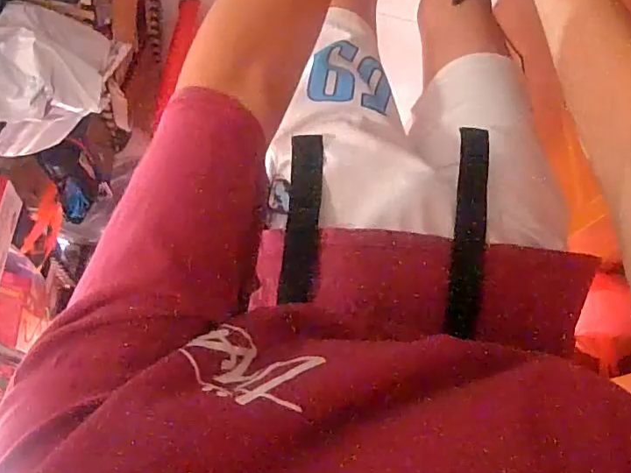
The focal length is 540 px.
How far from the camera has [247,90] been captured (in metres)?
0.316

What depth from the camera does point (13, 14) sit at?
82.3 cm

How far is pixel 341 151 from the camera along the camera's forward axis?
534mm

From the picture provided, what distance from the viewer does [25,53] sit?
2.712 ft

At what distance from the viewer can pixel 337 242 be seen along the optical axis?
1.677 feet

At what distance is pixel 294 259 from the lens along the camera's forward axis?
0.517 m

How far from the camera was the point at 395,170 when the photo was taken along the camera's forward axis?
526mm

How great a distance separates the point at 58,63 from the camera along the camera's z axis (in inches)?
33.70
